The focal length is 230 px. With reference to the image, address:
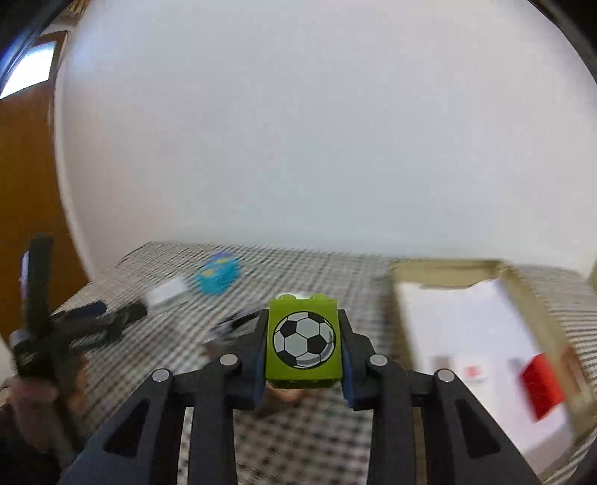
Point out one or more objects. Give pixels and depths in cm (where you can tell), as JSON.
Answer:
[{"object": "turquoise brick", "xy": [218, 276], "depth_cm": 36.1}, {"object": "red brick", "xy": [541, 384]}, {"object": "open cardboard box", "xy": [537, 298]}]

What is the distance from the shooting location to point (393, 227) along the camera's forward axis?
1.339 ft

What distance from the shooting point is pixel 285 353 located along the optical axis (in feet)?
0.28

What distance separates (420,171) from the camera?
344mm

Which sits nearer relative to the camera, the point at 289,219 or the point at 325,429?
the point at 325,429

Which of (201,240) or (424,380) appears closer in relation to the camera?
(424,380)

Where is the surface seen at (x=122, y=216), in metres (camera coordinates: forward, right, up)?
(0.602, -0.608, 0.113)

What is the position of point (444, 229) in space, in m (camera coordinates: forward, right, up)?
(0.378, 0.267, 0.040)

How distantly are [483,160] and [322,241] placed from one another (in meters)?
0.35

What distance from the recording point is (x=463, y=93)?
0.807 feet

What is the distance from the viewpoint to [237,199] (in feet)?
1.56

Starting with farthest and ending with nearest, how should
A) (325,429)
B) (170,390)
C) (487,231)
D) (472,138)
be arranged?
(487,231)
(472,138)
(325,429)
(170,390)

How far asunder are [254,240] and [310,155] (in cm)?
22.4

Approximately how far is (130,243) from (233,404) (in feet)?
2.70

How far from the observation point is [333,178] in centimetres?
39.9

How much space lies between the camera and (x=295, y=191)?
434 mm

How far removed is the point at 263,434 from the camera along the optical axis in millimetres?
157

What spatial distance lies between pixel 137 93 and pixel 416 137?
696 mm
